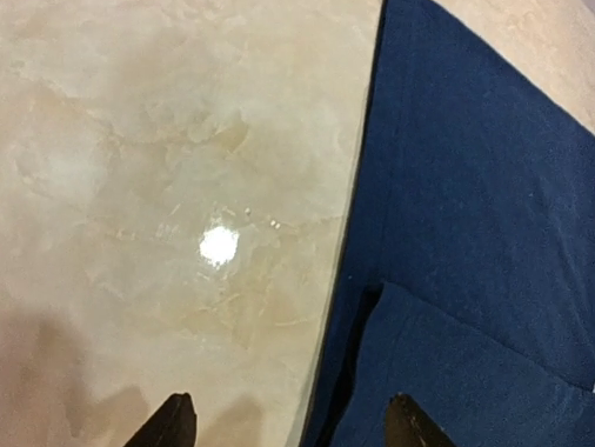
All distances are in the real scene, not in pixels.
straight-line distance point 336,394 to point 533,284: 15.8 centimeters
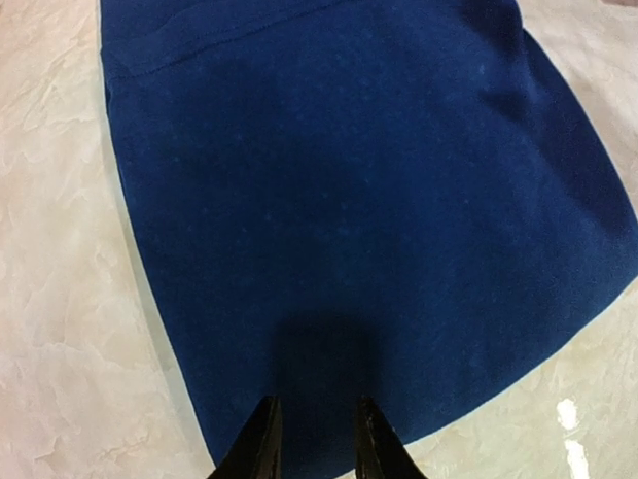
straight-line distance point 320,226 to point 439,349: 7.0 centimeters
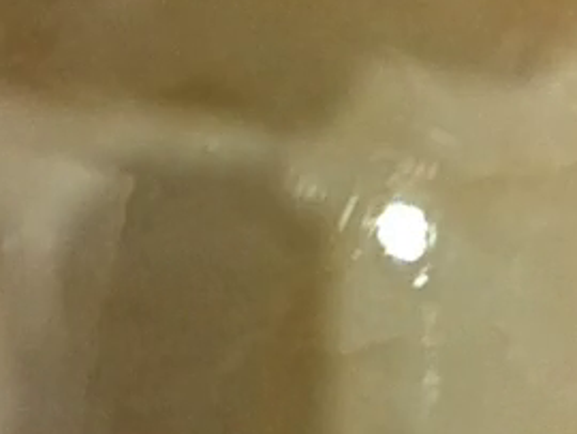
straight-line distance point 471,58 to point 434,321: 3.9 centimeters
